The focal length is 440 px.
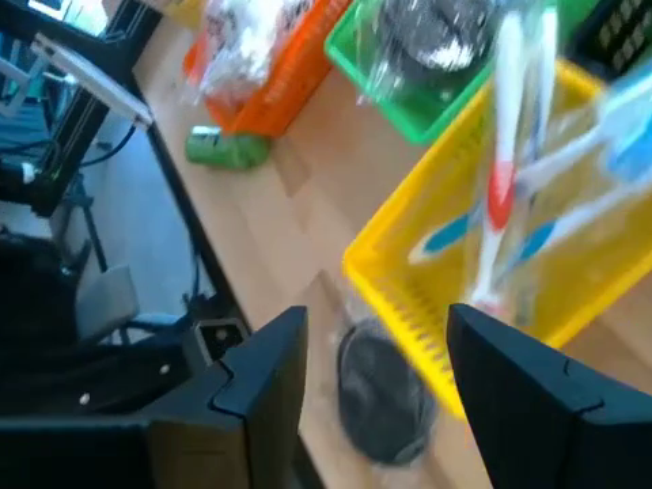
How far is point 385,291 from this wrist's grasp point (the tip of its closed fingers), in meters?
0.154

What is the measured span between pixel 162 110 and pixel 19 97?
2118 millimetres

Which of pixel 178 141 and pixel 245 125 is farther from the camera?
pixel 178 141

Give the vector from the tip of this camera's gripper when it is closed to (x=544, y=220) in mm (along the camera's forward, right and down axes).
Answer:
(85, 83, -29)

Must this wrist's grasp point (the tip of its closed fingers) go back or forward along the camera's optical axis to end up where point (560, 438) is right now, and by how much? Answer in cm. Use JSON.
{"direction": "back", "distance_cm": 4.9}

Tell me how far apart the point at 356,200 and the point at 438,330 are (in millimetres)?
122

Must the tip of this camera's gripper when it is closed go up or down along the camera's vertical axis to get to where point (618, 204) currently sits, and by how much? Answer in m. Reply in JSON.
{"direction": "up", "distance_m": 0.034}

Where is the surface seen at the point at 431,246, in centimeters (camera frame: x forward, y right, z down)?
(25.7, 6.2, 0.1)

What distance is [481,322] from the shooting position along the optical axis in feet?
0.297

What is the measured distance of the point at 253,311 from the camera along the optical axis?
391 mm

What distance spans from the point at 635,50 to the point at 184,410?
0.257 metres

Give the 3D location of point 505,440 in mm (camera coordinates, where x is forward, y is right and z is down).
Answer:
(75, 31, 34)

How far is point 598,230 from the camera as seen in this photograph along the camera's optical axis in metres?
0.181

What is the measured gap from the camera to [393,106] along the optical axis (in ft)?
0.850

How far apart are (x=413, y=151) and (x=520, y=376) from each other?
0.255 metres

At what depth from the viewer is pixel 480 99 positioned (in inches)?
8.71

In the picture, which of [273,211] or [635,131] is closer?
[635,131]

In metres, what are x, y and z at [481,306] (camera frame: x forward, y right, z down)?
(0.214, 0.077, 0.030)

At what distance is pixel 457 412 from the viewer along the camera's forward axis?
0.689ft

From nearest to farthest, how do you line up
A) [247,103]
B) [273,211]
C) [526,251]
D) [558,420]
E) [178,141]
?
[558,420], [526,251], [247,103], [273,211], [178,141]

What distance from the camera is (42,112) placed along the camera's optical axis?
8.641ft

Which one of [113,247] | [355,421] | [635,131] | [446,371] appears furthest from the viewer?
[113,247]

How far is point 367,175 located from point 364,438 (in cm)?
18.6

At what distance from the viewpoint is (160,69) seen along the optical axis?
1.768 ft

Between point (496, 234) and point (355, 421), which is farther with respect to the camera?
point (355, 421)

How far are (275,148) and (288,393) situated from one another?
1.112 ft

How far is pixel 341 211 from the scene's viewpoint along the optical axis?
1.122ft
